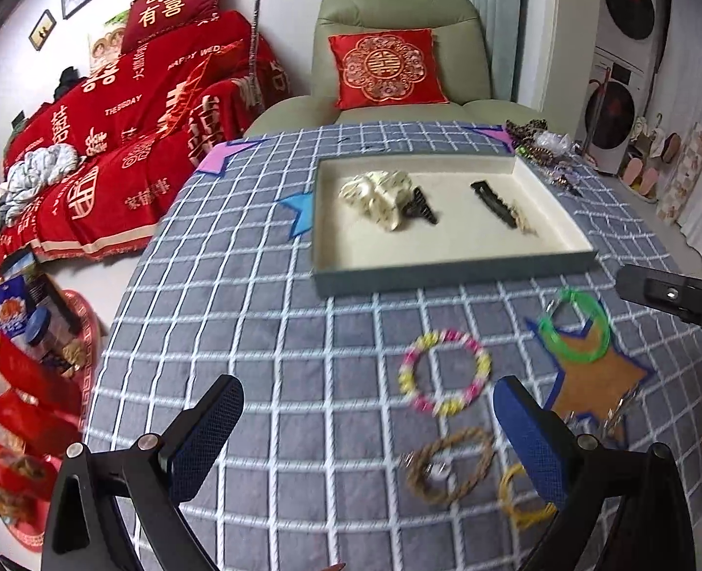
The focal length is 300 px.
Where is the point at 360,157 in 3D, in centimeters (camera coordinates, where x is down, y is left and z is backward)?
(-17.0, -1.2, -37.7)

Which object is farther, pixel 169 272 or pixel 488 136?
pixel 488 136

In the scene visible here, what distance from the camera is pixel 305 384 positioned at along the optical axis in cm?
21.4

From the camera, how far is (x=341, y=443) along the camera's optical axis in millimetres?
184

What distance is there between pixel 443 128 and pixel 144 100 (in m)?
1.60

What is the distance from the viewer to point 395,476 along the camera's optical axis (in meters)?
0.17

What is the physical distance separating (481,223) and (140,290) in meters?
0.40

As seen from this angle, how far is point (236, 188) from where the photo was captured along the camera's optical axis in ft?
1.35

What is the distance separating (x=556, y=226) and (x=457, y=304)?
0.19 metres

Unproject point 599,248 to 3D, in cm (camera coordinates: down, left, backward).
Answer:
(-4.8, -31.0, -28.3)

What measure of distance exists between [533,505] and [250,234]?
37.2cm

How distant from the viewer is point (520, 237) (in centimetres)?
29.8

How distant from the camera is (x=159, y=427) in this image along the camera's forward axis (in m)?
0.19

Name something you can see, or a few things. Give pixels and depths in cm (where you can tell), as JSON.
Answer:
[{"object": "brown rope bracelet", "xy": [462, 436]}, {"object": "green armchair", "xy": [399, 19]}, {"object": "pink-and-yellow bracelet", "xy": [408, 376]}, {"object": "red-covered sofa", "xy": [118, 141]}, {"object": "shallow tray", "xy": [442, 277], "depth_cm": 25.2}]

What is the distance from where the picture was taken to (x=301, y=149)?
0.48 meters

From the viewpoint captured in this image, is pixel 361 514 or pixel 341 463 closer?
pixel 361 514

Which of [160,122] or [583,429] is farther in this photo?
[160,122]

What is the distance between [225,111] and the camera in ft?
2.65
